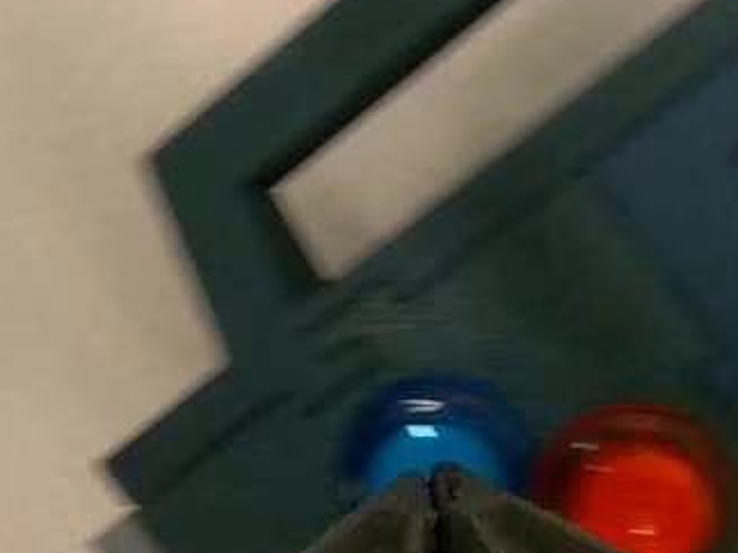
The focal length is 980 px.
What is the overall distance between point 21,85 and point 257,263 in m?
0.131

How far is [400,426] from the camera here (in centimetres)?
15.5

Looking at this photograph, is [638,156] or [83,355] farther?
[83,355]

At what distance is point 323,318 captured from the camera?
16.3 cm

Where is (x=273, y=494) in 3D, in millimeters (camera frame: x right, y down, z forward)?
(-17, 38, 166)

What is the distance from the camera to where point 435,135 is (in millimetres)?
250

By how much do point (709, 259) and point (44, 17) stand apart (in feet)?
0.613

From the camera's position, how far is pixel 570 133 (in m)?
0.156

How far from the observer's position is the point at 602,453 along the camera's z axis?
15.3cm

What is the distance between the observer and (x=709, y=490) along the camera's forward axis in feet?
0.499

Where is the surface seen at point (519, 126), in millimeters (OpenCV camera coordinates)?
(38, -37, 247)

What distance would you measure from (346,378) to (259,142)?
1.65 inches

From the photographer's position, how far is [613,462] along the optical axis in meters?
0.152

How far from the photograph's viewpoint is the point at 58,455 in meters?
0.268

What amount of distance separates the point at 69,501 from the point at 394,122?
0.137 meters

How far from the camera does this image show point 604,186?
0.156 metres

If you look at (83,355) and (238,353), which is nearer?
(238,353)

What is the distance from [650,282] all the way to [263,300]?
0.208ft

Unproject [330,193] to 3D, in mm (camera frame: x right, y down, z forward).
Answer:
(-10, -21, 255)

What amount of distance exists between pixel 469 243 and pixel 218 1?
127mm
